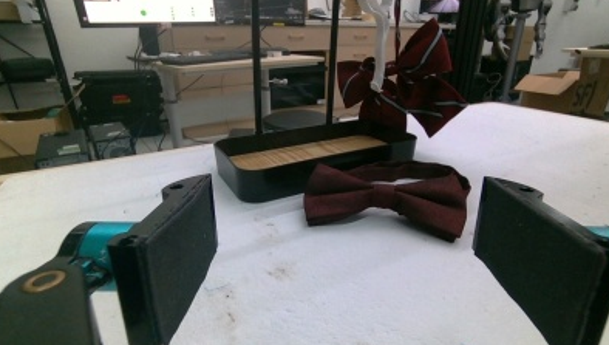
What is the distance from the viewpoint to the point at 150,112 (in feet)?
8.505

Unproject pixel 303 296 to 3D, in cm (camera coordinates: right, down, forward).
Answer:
(0.0, 6.9, 18.7)

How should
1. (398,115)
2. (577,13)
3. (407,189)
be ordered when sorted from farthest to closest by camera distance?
(577,13)
(398,115)
(407,189)

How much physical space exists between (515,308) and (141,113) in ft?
9.198

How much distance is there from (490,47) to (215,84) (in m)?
2.623

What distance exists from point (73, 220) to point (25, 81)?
2.688 metres

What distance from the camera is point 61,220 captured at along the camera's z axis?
10.38 inches

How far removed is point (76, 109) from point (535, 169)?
280.9 cm

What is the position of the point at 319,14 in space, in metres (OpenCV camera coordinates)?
(0.119, -1.255, 2.683)

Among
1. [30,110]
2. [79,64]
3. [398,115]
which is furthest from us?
[79,64]

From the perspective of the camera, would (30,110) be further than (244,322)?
Yes

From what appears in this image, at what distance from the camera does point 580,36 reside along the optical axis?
3.342 meters

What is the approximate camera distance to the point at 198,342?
16.0 cm

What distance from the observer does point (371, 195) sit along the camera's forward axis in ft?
0.831

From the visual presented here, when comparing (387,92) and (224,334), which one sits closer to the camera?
(224,334)

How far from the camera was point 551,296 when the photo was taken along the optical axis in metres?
0.064

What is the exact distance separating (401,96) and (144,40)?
1590mm

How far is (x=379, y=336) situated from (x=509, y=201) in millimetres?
112

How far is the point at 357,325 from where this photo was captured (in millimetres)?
168

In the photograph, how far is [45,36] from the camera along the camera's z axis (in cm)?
228.8

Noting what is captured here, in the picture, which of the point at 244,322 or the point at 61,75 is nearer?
the point at 244,322

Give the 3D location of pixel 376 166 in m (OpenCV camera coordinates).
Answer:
(0.069, -0.006, 0.320)

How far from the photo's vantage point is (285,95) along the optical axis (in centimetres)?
295.7
